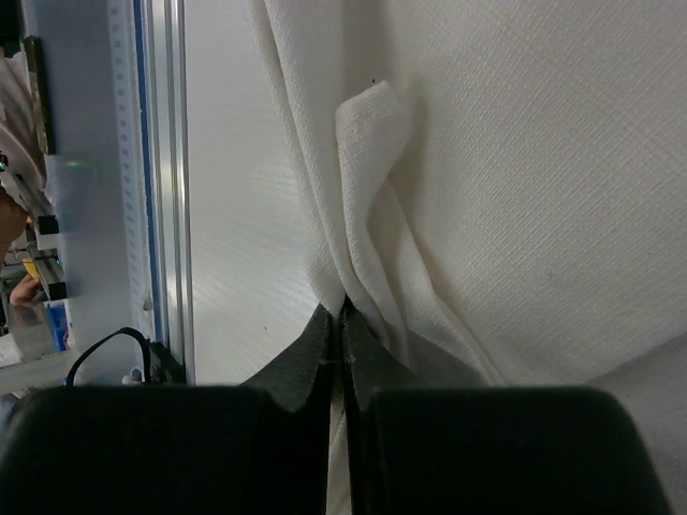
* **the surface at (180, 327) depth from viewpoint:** 306 millimeters
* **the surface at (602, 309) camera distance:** 92 millimeters
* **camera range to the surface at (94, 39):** 361 millimeters
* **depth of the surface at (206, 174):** 237 millimeters
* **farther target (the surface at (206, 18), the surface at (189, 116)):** The surface at (189, 116)
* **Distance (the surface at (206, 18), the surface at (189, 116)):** 54 millimeters
